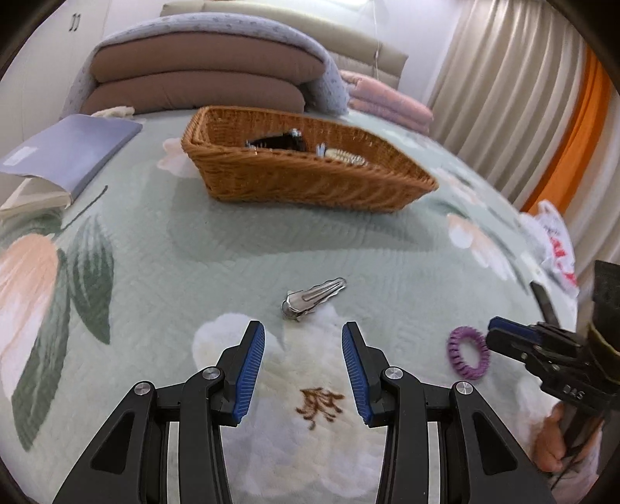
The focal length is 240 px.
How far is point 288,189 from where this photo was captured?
21.3cm

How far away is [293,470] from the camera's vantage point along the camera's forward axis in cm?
8.8

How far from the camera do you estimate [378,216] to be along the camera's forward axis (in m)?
0.274

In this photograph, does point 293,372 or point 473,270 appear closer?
point 293,372

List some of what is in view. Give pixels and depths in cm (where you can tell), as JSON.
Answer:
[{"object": "lilac folder", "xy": [73, 149]}, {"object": "silver hair clip", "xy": [312, 297], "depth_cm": 16.1}, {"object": "wicker basket", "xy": [305, 176], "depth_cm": 19.8}, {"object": "blue quilt", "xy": [213, 24]}, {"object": "black watch", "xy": [280, 140], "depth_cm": 24.5}]

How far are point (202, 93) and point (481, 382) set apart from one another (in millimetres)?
701

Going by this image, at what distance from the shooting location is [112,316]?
0.113 meters

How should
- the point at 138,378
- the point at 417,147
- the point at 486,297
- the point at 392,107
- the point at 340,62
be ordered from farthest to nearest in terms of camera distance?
the point at 340,62 → the point at 392,107 → the point at 417,147 → the point at 486,297 → the point at 138,378

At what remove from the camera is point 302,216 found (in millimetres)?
228

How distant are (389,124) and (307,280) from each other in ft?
4.009

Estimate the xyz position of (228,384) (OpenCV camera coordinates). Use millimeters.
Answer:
(-25, 39, 69)

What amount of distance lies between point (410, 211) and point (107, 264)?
1.174 ft

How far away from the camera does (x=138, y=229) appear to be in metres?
0.164

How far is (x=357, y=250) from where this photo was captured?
0.215 metres

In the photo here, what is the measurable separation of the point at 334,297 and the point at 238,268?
7.2 cm

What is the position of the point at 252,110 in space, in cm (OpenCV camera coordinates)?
(-7.3, -21.3, 27.4)

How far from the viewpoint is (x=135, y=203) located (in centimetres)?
18.3

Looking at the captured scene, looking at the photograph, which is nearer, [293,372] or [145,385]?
[145,385]
